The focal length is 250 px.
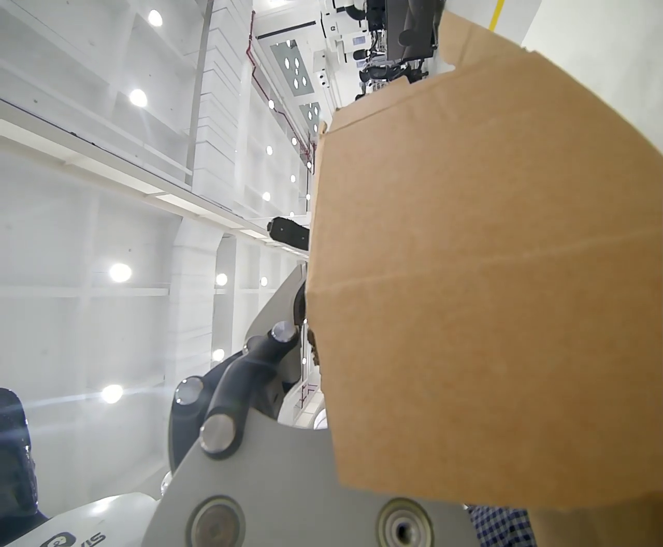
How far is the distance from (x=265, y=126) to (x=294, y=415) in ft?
24.182

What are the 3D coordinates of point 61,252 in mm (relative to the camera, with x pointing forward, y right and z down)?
(3037, -3545, -142)

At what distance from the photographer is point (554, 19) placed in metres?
0.217

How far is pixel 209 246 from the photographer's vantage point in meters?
4.989

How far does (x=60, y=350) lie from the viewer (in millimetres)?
2929

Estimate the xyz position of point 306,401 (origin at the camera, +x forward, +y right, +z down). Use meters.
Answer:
(6.484, -0.573, 3.688)

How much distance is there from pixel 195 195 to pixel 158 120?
4.873 ft

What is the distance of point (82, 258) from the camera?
326.8 cm

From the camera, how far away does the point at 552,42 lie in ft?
0.748

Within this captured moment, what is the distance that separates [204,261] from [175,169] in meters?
1.780

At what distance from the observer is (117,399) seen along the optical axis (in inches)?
132.97

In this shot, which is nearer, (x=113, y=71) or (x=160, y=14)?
(x=113, y=71)

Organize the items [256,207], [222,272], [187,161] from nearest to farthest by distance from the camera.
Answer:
[187,161], [222,272], [256,207]

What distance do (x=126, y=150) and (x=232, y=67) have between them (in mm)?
2830

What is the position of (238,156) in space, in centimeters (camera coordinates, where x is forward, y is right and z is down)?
(521.7, -192.4, -227.9)

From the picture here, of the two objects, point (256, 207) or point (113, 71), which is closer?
point (113, 71)

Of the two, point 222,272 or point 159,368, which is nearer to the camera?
point 159,368

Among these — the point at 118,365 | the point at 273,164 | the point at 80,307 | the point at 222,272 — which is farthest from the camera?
the point at 273,164

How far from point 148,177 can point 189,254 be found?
1.546m

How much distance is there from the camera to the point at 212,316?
498.3 cm

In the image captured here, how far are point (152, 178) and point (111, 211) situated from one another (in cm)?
83.4

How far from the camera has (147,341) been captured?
4.003 m

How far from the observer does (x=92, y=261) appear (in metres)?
3.405
